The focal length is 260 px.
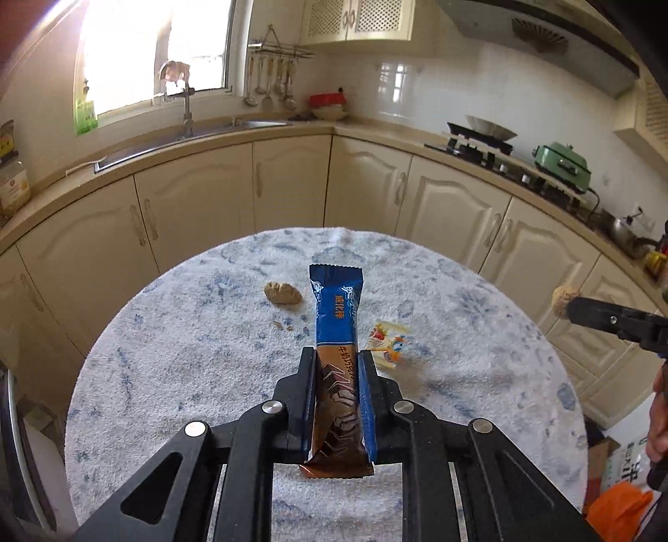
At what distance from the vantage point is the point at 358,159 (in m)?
1.025

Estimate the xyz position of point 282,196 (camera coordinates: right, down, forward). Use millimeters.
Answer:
(-214, -396, 1018)

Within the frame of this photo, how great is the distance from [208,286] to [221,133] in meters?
0.784

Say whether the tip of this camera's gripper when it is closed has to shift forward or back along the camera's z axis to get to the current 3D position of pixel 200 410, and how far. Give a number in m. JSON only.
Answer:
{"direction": "forward", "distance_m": 0.040}

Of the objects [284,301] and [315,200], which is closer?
[284,301]

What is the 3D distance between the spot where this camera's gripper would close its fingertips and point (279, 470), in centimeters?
9.3

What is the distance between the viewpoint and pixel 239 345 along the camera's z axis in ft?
0.731

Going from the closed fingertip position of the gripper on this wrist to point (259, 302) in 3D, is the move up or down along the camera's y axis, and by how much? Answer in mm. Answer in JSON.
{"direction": "up", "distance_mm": 26}

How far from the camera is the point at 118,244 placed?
574mm

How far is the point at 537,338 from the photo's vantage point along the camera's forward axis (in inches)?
10.31

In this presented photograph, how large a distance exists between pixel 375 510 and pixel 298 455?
12.3cm

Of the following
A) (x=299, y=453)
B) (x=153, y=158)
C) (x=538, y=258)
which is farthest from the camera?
(x=538, y=258)

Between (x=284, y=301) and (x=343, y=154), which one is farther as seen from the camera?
(x=343, y=154)

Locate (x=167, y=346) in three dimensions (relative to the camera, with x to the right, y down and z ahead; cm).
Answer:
(-15.7, 4.9, 20.8)

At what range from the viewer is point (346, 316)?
0.415 ft

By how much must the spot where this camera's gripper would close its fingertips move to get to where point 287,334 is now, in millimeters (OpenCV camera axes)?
(-44, 2, 109)

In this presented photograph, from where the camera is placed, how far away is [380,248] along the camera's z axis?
0.370 meters

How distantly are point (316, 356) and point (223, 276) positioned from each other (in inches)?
8.94

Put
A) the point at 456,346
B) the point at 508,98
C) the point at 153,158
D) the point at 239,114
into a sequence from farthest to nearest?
the point at 239,114 > the point at 508,98 > the point at 153,158 > the point at 456,346

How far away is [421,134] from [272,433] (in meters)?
1.637

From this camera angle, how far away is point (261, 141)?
797 mm

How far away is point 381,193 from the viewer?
41.13 inches

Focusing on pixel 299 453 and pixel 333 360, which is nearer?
pixel 299 453

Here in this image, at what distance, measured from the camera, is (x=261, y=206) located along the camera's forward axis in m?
0.957

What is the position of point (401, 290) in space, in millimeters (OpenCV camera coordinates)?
(78, -4, 305)

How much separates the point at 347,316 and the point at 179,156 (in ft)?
2.568

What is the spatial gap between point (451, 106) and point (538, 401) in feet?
4.925
